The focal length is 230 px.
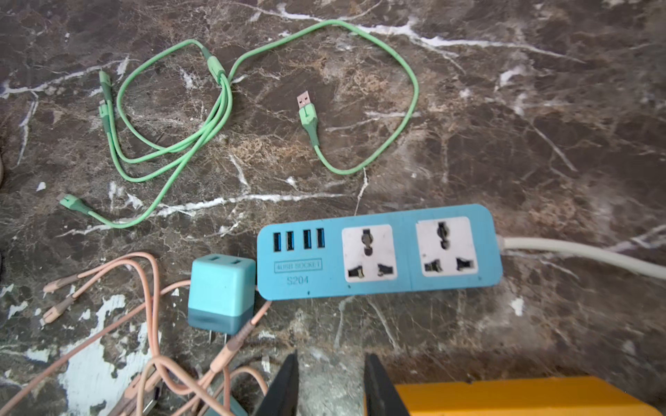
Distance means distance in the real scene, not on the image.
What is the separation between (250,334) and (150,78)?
0.263m

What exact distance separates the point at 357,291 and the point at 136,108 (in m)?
0.278

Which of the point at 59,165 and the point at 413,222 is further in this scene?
the point at 59,165

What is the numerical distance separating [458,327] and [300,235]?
0.426 ft

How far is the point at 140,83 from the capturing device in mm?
247

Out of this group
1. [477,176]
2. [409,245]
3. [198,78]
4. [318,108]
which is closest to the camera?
[409,245]

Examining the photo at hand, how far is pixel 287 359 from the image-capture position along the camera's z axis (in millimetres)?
75

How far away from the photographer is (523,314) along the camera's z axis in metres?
0.165

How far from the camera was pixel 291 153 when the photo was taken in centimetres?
21.0

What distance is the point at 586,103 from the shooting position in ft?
0.609

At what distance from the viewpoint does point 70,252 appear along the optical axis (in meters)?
0.220

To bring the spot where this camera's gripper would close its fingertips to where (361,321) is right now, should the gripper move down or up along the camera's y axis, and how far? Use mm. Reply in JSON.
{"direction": "down", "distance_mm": 29}

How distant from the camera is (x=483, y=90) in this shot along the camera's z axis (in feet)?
0.651

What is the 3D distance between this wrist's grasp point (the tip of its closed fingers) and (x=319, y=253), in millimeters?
69

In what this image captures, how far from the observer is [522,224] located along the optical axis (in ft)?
0.575

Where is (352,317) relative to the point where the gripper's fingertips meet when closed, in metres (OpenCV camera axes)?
(0.017, 0.027, 0.084)

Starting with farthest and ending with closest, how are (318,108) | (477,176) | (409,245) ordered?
(318,108)
(477,176)
(409,245)

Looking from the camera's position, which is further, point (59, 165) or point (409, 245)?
point (59, 165)

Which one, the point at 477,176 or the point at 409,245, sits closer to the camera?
the point at 409,245

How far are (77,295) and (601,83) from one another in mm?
472

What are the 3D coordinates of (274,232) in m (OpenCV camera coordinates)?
(-0.040, 0.016, 0.168)

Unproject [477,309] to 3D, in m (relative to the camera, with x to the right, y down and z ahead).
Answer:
(0.107, 0.068, 0.169)

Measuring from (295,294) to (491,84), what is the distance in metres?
0.226

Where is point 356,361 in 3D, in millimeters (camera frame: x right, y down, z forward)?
(19, 106, 172)

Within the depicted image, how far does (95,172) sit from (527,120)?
399mm

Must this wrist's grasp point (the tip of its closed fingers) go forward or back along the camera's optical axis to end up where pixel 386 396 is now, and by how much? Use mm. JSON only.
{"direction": "back", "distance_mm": 30}

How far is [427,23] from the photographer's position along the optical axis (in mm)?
217
